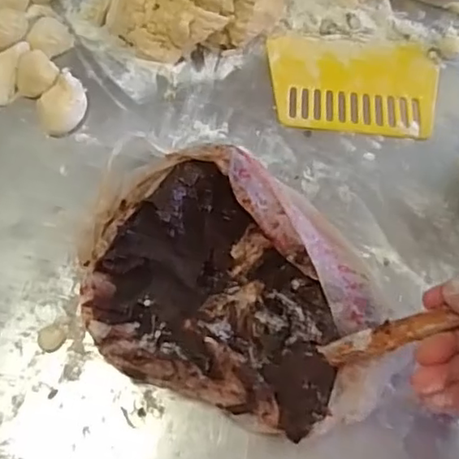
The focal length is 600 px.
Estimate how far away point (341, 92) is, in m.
0.597
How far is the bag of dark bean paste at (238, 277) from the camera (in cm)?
45.5
